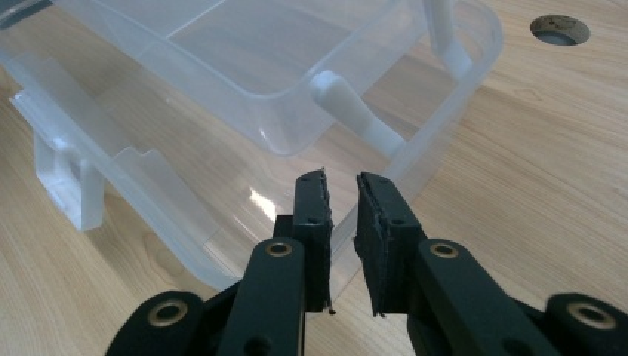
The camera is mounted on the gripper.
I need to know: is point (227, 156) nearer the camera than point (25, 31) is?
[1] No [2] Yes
2
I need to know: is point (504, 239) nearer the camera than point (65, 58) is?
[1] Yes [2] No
1
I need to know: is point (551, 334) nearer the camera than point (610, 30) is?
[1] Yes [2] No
1
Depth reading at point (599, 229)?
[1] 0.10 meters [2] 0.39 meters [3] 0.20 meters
3
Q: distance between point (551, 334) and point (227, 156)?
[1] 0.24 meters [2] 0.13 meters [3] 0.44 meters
1
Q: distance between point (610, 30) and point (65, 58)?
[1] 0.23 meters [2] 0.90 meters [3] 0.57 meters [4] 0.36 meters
3
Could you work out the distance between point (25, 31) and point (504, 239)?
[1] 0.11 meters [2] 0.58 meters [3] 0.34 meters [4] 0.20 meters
2
